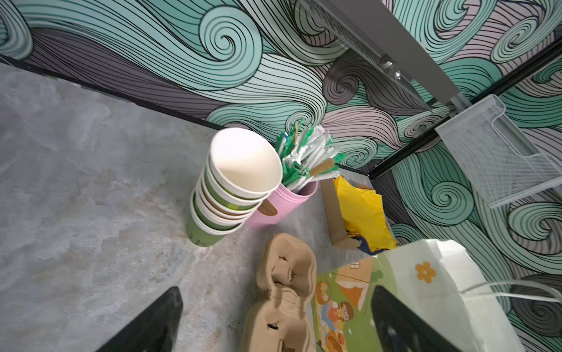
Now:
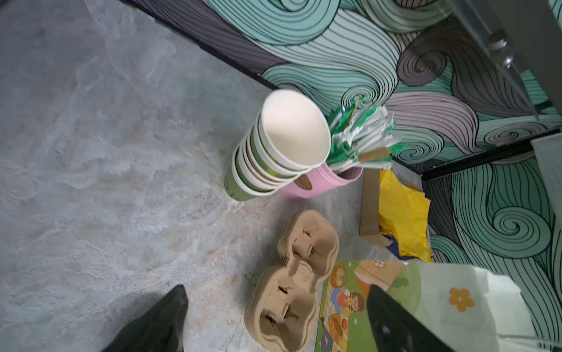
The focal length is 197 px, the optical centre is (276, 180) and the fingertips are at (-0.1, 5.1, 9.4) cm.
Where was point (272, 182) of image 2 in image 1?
[237, 217]
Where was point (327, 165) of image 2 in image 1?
[284, 187]
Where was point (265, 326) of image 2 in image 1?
out of view
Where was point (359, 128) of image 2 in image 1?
[304, 147]
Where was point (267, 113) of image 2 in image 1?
[216, 152]
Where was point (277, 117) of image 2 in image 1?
[226, 154]
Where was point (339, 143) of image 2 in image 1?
[289, 164]
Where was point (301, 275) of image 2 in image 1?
[287, 302]
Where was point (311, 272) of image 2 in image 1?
[296, 297]
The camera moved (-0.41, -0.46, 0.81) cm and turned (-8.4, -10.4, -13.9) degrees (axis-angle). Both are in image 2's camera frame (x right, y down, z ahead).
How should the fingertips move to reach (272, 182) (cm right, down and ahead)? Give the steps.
Same point in image 1: (237, 217)
Lens distortion: small
With the camera's turn undone = (237, 217) rotated by (8.4, 10.4, 13.9) degrees = (269, 182)
Disparity in x = 269 − 272 = -3 px, too small to triangulate
Depth by eye ≈ 26.0 cm
Right of the camera = (x − centre x) × depth ÷ focal length = (272 − 276) × 26.0 ÷ 197 = -0.5 cm
Down from the camera = (y − centre y) × depth ÷ focal length = (182 − 180) × 26.0 ÷ 197 = 0.3 cm
From the fingertips = (right, down, depth) − fingertips = (-0.5, 0.3, 26.0) − (-0.1, 5.1, 9.4) = (-0.4, -4.8, 16.6) cm
If I closed now, would that point be between the fingertips? no
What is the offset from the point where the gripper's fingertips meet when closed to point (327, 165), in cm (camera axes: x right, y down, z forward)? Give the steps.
Same point in image 1: (284, 187)
Lens distortion: small
With the camera's turn undone = (284, 187) rotated by (8.4, 10.4, 13.9) degrees = (322, 164)
Disparity in x = 322 − 327 = -5 px, too small to triangulate
Depth by eye ≈ 31.0 cm
Right of the camera = (x − centre x) × depth ÷ focal length = (327 − 276) × 31.0 ÷ 197 = 8.0 cm
Down from the camera = (y − centre y) × depth ÷ focal length = (165 − 180) × 31.0 ÷ 197 = -2.4 cm
From the fingertips = (right, down, depth) − fingertips = (8.0, -2.4, 31.0) − (-0.1, 5.1, 9.4) = (8.1, -7.5, 21.6) cm
If I closed now, would that point be between the fingertips? no
